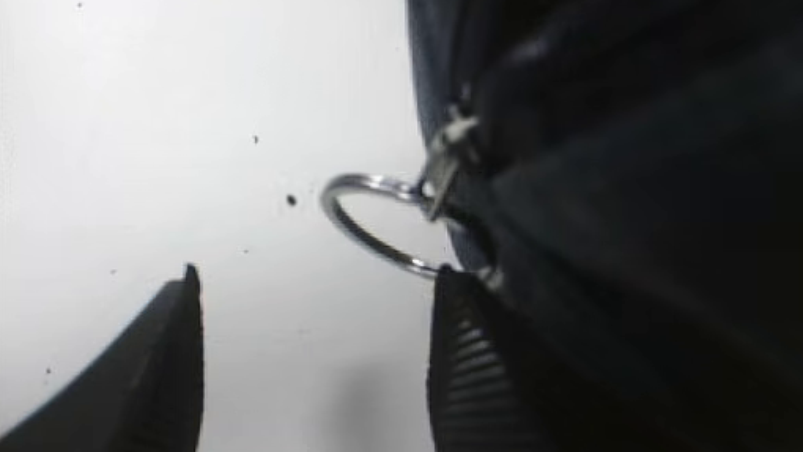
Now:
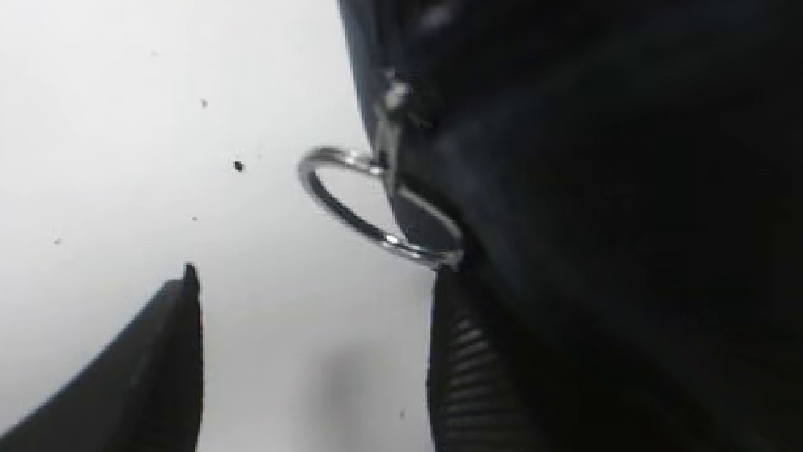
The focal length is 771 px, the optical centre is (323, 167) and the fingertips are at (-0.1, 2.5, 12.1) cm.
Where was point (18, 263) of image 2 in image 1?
[74, 292]
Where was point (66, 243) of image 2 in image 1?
[121, 274]
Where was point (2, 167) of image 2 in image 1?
[58, 197]
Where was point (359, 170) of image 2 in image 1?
[386, 195]
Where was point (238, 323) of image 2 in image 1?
[270, 348]
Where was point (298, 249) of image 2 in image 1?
[342, 280]
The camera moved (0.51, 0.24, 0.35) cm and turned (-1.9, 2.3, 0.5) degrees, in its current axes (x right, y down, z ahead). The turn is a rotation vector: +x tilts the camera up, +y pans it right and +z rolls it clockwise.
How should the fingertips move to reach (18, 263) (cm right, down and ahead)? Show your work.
In image 1: (74, 292)
Lens distortion: small
Corrected for the turn = (74, 292) rotated by (1.9, -2.3, -0.5) degrees = (42, 270)
Parallax in x = 42 − 18 = 24 px
Pixels from centre = 42 − 323 = -281 px
Depth = (focal length × move right − pixels from centre × move ahead) ÷ parallax = (771 × 0.51 − (-281) × 0.35) ÷ 24 = (393.21 − (-98.35)) ÷ 24 = 491.56 ÷ 24 = 20.5 cm
Right of the camera = (x − centre x) × depth ÷ focal length = (18 − 323) × 20.5 ÷ 771 = -8.1 cm
Down from the camera = (y − centre y) × depth ÷ focal length = (263 − 167) × 20.5 ÷ 771 = 2.6 cm
Offset = (right, down, depth) − fingertips = (-8.1, 2.6, 20.5) − (-0.1, 2.5, 12.1) = (-8.0, 0.1, 8.4) cm
Would the fingertips close on that exact spot? no
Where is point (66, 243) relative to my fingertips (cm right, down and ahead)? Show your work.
In image 1: (121, 274)
Lens distortion: small
Corrected for the turn = (121, 274) rotated by (1.9, -2.3, -0.5) degrees = (89, 251)
Parallax in x = 89 − 66 = 23 px
Pixels from centre = 89 − 323 = -234 px
Depth = (focal length × move right − pixels from centre × move ahead) ÷ parallax = (771 × 0.51 − (-234) × 0.35) ÷ 23 = (393.21 − (-81.9)) ÷ 23 = 475.11 ÷ 23 = 20.7 cm
Right of the camera = (x − centre x) × depth ÷ focal length = (66 − 323) × 20.7 ÷ 771 = -6.9 cm
Down from the camera = (y − centre y) × depth ÷ focal length = (243 − 167) × 20.7 ÷ 771 = 2.0 cm
Offset = (right, down, depth) − fingertips = (-6.9, 2.0, 20.7) − (-0.1, 2.5, 12.1) = (-6.8, -0.5, 8.6) cm
Would the fingertips close on that exact spot? no
